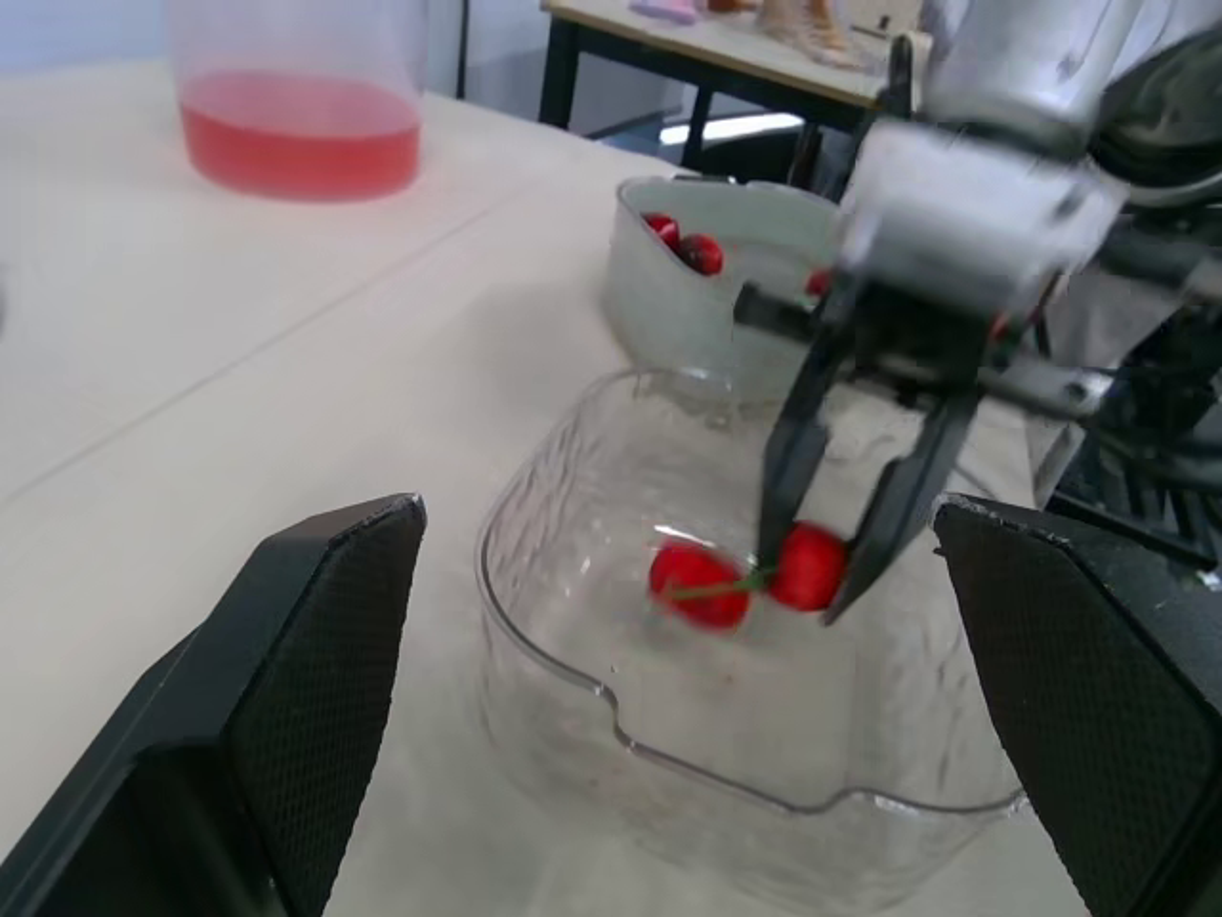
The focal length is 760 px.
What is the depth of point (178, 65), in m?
0.485
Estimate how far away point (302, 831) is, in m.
0.065
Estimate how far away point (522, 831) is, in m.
0.214
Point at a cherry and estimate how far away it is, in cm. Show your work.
Pixel: (808, 577)
Edges: (795, 607), (824, 530)
Apparent span = sqrt((824 - 795)^2 + (607 - 530)^2) = 82 px
Physical span: about 2.6 cm
Distance = focal length * physical span / apparent span = 760 * 2.6 / 82 = 24.1 cm
